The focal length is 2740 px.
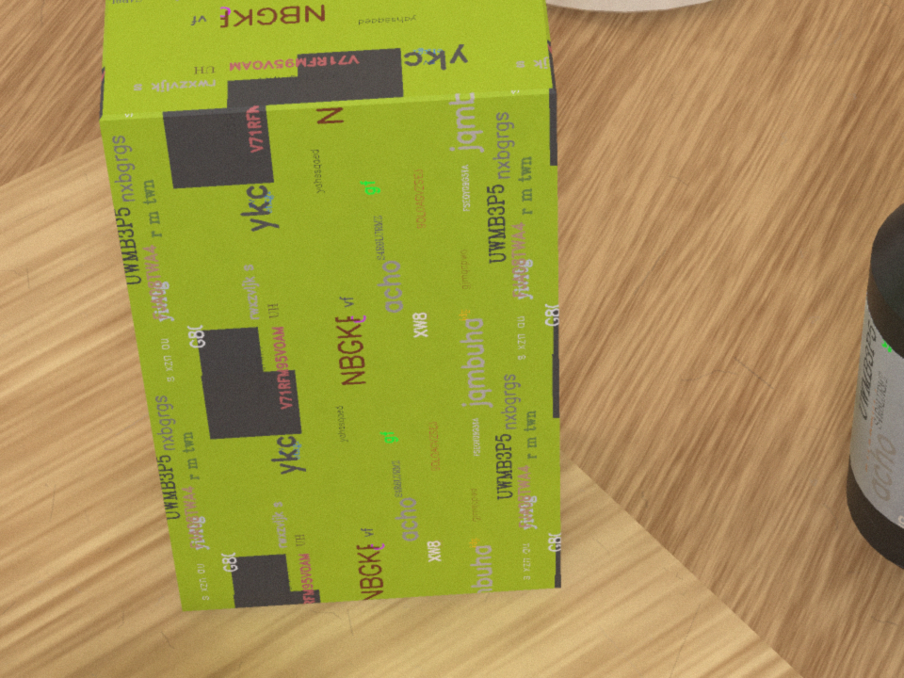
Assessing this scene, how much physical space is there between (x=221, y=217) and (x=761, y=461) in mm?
190

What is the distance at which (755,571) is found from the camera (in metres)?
0.69

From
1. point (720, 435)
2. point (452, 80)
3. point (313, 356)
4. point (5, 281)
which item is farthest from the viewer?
point (5, 281)

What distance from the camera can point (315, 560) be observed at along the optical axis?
672 mm

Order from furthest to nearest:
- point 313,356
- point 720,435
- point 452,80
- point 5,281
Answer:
point 5,281
point 720,435
point 313,356
point 452,80

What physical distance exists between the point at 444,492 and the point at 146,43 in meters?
0.14

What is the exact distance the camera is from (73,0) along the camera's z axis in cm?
85.3

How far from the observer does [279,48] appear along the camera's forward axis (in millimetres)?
578

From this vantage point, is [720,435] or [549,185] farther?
[720,435]

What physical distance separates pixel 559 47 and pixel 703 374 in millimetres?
140

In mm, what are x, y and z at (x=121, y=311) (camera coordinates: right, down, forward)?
(-91, -8, 758)

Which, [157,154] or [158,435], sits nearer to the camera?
[157,154]

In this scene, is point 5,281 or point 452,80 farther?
point 5,281

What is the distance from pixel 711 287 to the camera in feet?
2.48

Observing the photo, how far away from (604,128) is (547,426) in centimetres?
18.4

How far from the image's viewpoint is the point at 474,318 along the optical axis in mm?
613

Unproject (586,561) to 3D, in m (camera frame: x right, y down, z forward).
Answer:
(0.034, 0.056, 0.691)

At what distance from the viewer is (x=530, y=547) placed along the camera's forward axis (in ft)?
2.21

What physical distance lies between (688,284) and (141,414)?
15.5 cm

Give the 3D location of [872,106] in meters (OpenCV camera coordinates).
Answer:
(0.124, -0.068, 0.806)

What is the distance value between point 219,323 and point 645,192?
0.682 ft

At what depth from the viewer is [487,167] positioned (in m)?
0.58

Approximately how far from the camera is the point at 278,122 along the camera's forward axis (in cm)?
56.8
